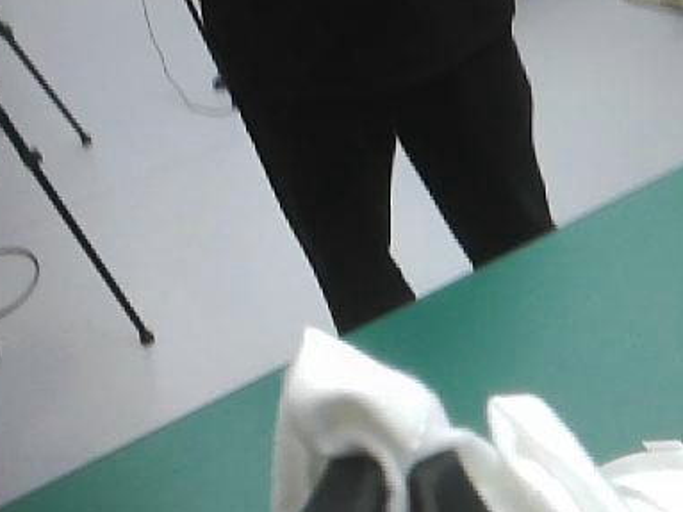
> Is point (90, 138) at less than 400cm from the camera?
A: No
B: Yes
B
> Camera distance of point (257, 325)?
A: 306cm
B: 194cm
B
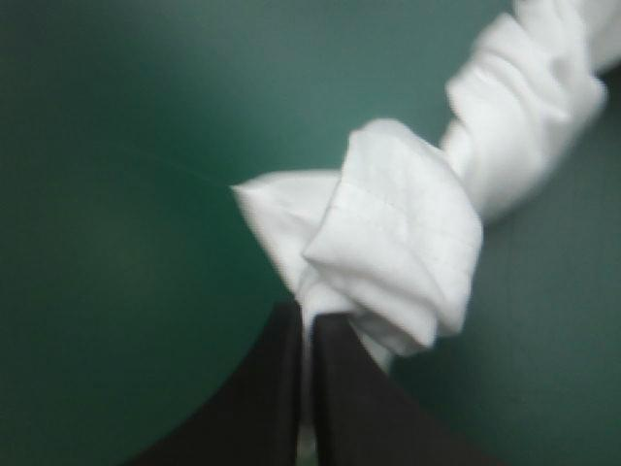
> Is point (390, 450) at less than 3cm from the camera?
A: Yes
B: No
B
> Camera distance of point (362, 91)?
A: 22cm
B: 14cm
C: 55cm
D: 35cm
D
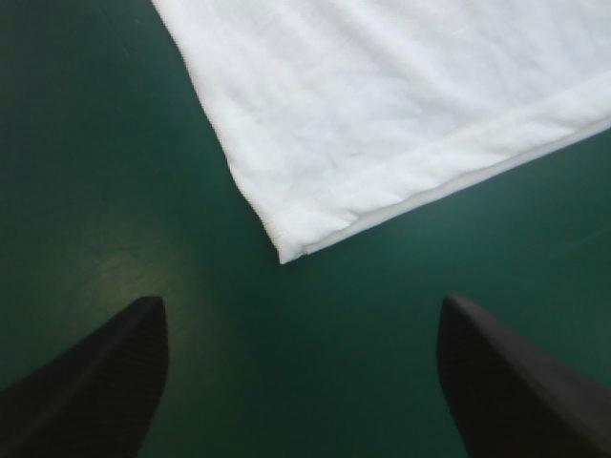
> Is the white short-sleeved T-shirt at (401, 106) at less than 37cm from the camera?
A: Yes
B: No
A
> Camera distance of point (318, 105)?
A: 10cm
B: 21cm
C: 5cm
B
